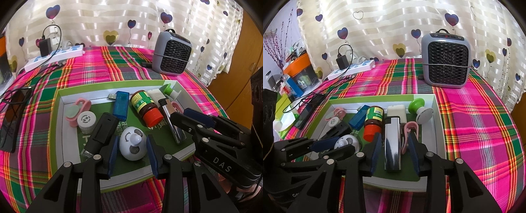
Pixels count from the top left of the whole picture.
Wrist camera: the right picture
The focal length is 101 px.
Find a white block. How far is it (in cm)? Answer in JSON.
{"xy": [396, 112], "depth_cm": 16.6}
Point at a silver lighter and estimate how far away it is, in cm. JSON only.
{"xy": [392, 144], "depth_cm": 12.6}
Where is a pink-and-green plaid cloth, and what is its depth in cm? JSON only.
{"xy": [476, 118], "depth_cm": 14.8}
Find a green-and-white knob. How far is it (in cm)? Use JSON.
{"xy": [419, 108], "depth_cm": 15.7}
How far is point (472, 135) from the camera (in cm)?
12.7
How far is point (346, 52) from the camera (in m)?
0.431
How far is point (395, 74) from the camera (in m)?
0.320
